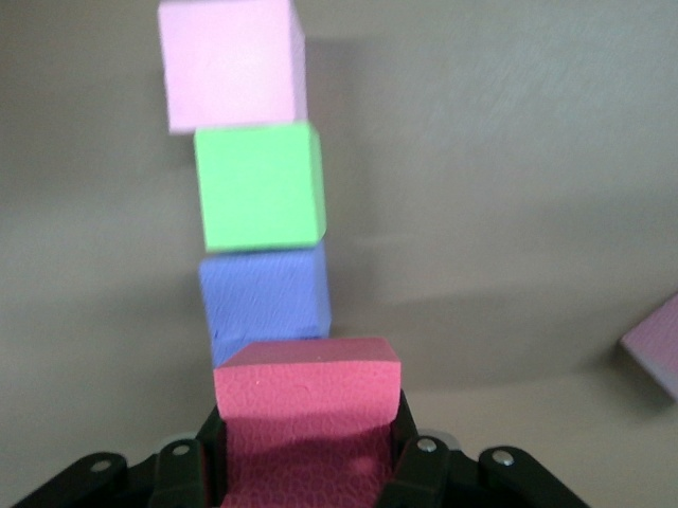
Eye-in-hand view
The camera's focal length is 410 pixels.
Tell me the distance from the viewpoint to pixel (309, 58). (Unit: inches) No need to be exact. 10 in, roughly.
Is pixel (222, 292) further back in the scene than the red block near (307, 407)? yes
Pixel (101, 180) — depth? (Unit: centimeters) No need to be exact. 27 cm from the camera.
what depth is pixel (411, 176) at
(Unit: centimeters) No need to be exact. I'd say 26 cm.
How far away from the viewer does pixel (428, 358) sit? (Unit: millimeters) The depth is 275 mm.
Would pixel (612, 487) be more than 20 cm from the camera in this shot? yes
